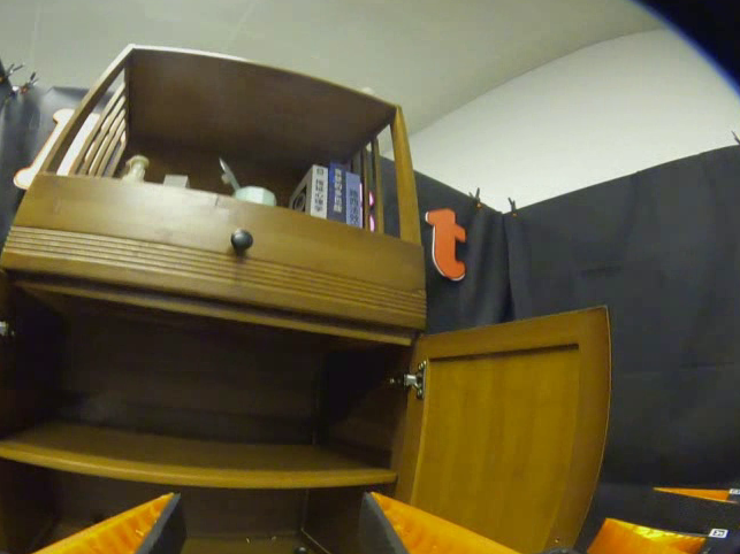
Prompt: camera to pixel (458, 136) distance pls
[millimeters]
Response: about 1845 mm

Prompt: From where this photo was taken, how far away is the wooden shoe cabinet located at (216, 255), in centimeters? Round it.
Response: about 37 cm

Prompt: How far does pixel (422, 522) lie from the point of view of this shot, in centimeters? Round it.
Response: about 11 cm

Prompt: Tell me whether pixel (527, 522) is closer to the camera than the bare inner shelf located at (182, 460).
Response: yes

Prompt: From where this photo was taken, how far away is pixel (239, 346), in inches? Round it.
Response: about 26 in

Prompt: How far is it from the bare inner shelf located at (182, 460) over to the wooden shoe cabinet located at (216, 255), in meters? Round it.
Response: about 0.29 m

